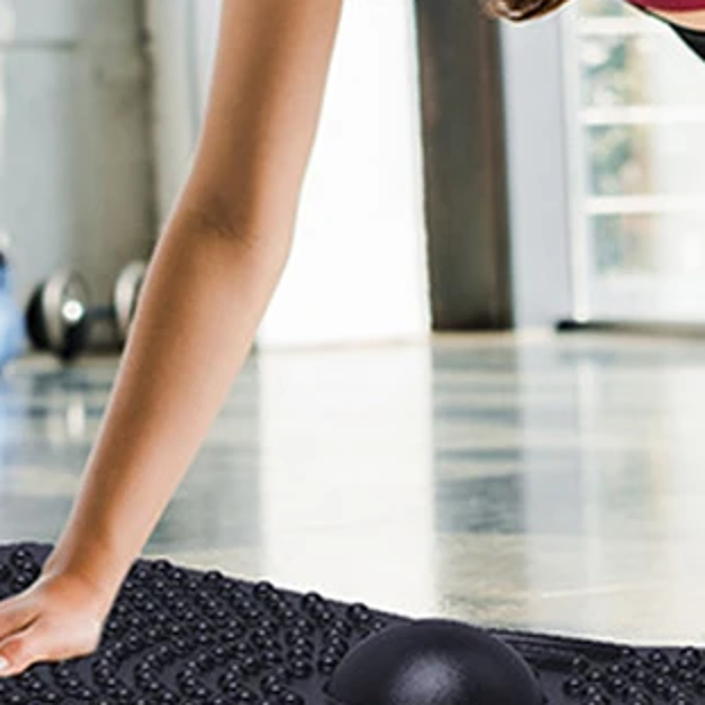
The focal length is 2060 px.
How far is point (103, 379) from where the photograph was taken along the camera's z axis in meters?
3.94

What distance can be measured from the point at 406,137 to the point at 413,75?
150 mm

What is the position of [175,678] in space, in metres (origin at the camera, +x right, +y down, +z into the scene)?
(-0.09, 0.17, 1.09)

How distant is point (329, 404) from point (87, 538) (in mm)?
2149

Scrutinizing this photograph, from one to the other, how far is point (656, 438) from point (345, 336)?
2.38 metres

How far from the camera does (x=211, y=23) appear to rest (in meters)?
4.78

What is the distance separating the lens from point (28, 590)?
1.20m

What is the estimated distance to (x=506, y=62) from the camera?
4.89 m

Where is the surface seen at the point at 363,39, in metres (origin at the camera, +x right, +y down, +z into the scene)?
(0.03, -0.75, 4.89)

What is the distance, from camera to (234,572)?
1.66m

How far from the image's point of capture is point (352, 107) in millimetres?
4902

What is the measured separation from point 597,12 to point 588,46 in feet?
0.30

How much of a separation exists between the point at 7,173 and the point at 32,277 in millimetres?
265

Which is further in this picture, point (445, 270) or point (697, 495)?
point (445, 270)

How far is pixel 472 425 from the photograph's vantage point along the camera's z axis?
112 inches

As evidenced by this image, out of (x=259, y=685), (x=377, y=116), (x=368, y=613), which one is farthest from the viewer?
(x=377, y=116)

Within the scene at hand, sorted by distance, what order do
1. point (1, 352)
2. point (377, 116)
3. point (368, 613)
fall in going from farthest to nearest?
point (377, 116) → point (1, 352) → point (368, 613)

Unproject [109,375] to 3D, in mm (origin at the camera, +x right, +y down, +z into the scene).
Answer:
(-475, 44, 4045)

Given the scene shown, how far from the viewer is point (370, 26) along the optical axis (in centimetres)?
490

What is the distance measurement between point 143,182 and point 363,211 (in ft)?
2.03

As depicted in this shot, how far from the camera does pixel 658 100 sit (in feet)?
14.9

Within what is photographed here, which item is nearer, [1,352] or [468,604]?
[468,604]

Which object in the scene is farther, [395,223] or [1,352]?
[395,223]
